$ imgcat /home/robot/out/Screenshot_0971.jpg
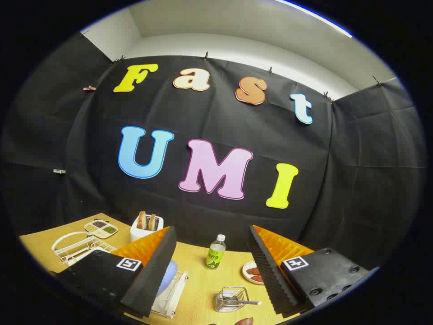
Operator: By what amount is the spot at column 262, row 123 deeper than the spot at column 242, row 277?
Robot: Depth difference is 39.3 centimetres.
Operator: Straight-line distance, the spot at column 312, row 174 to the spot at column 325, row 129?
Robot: About 40.6 centimetres.
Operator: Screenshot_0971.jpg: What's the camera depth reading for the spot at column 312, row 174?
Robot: 82.9 centimetres, roughly.
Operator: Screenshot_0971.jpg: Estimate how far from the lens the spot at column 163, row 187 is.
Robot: 74.1 centimetres from the camera.
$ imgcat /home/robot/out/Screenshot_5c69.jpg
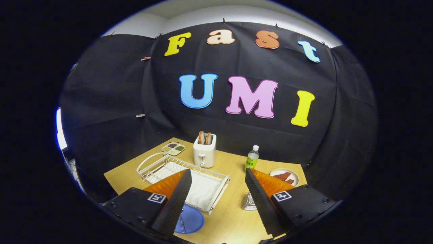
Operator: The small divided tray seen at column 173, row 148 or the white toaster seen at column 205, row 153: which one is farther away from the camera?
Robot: The small divided tray, it's more distant.
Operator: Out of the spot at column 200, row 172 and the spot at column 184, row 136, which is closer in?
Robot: The spot at column 200, row 172 is in front.
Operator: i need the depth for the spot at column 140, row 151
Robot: About 93.6 centimetres.
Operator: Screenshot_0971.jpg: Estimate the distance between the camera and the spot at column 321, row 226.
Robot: It's 72.0 centimetres away.
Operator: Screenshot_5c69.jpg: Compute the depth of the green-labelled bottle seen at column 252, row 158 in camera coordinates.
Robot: Somewhere near 54.0 centimetres.
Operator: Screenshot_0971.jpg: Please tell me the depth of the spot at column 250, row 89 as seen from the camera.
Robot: Estimated at 81.5 centimetres.
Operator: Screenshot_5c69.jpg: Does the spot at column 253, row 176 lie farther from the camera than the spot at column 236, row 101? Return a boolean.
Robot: false
